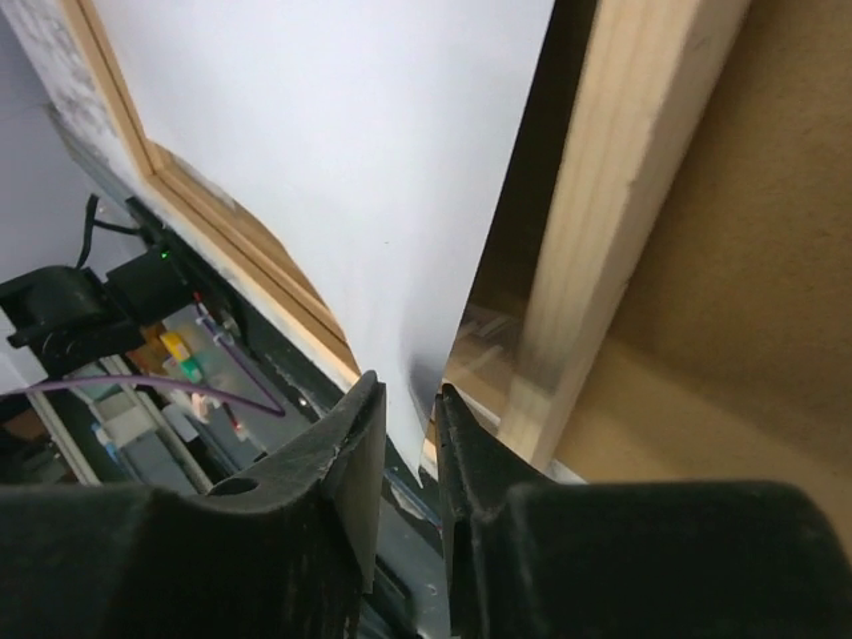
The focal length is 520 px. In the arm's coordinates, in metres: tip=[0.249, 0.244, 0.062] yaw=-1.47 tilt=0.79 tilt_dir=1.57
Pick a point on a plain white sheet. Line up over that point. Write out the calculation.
Plain white sheet: pixel (356, 123)
Going straight down, the gripper lands at: (511, 310)
Error right in the picture ≈ -0.066 m
Error up in the picture ≈ 0.044 m
Picture right, in the arm's axes = (cos(yaw), sin(yaw)) = (cos(-1.47), sin(-1.47)) = (0.101, -0.995)
Picture up, in the arm's axes = (-sin(yaw), cos(yaw)) = (0.995, 0.101)
Move = error right × picture right + error up × picture up = -0.066 × (0.101, -0.995) + 0.044 × (0.995, 0.101) = (0.037, 0.070) m
Target = tip + move = (0.249, 0.244) + (0.037, 0.070) = (0.286, 0.314) m
Length of the move = √(0.037² + 0.070²) = 0.079 m
Lined up to begin with (within 0.02 m)? 0.079 ≥ 0.02, so no
